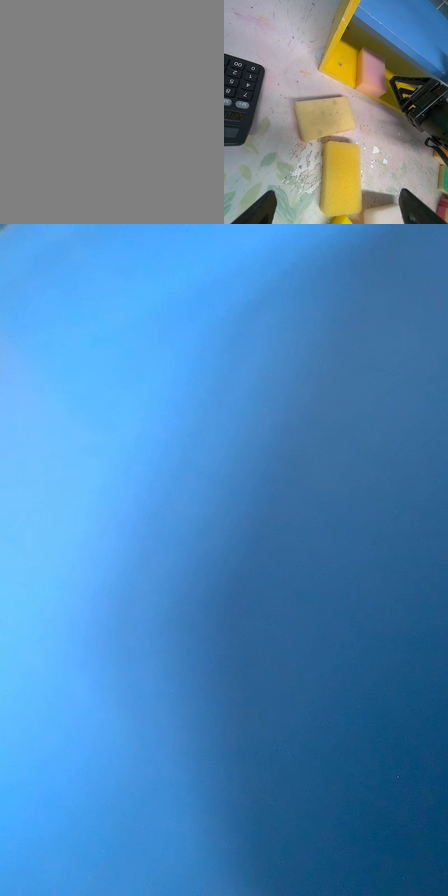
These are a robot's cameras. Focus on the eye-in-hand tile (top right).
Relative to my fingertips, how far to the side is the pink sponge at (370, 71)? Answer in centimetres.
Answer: Should be 8.4 centimetres to the right.
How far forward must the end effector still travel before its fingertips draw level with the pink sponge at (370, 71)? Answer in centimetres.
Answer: About 25.3 centimetres, forward only.
